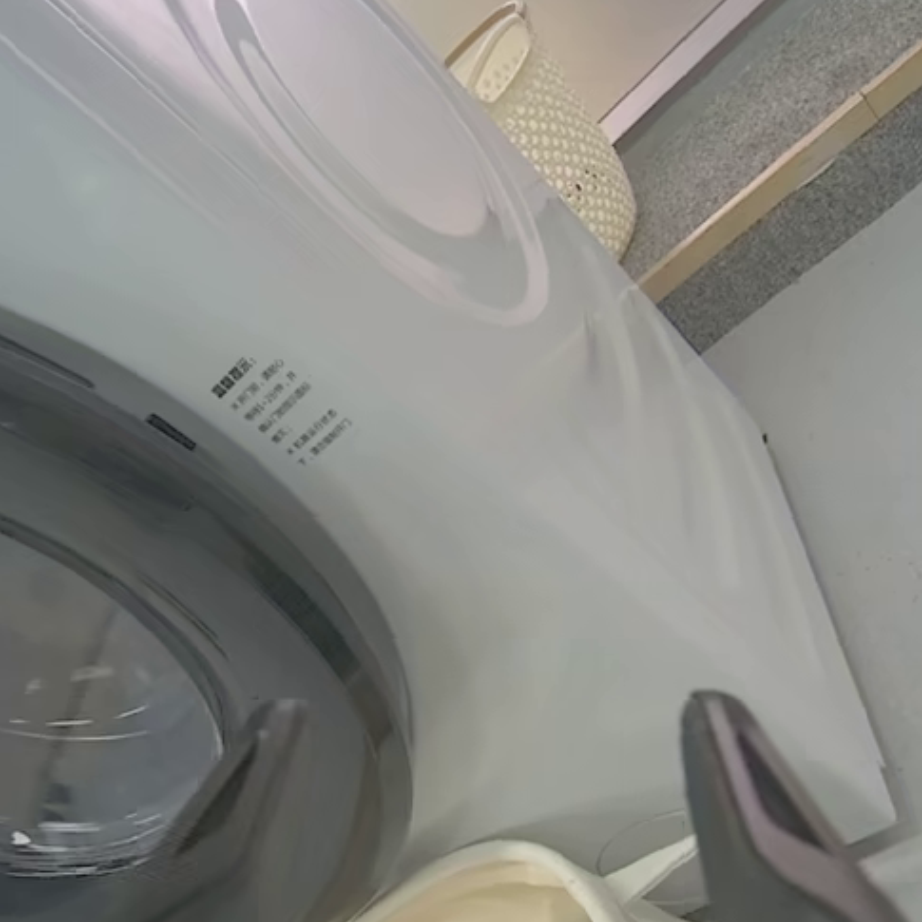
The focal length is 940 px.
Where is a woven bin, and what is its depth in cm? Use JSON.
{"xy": [563, 122], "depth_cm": 97.4}
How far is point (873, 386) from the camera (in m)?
0.844
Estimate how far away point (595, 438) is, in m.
0.507
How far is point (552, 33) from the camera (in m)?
1.171
